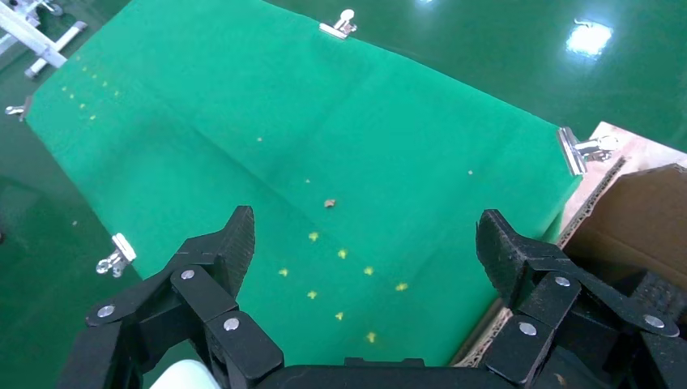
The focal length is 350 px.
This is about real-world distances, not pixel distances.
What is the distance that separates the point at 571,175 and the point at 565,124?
81mm

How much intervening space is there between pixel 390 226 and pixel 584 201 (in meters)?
0.252

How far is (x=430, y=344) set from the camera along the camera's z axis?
0.448m

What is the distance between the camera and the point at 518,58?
1.809 feet

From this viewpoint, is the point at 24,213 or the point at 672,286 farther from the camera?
the point at 24,213

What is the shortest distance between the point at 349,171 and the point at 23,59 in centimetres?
304.3

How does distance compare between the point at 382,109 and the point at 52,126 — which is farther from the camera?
the point at 52,126

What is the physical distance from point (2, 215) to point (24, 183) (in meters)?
0.197

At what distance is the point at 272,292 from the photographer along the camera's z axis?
1.748 ft

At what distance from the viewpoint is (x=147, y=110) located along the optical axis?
2.524ft

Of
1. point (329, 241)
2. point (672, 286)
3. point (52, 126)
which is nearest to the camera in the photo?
point (672, 286)

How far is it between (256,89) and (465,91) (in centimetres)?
39.0

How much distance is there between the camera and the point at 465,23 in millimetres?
598

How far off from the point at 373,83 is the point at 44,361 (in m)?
1.792

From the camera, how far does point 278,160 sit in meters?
0.613

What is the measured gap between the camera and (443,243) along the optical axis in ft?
1.585

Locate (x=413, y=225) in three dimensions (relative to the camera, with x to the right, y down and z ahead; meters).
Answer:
(0.096, 0.039, 0.504)

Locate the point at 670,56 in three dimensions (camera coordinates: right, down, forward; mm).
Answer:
(447, -196, 483)

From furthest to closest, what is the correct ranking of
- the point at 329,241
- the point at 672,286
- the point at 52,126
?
the point at 52,126
the point at 329,241
the point at 672,286

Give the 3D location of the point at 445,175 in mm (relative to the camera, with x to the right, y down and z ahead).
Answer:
(146, -33, 514)

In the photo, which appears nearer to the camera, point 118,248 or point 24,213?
point 118,248

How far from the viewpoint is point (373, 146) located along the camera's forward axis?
1.857 feet

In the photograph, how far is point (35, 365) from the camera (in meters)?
1.473
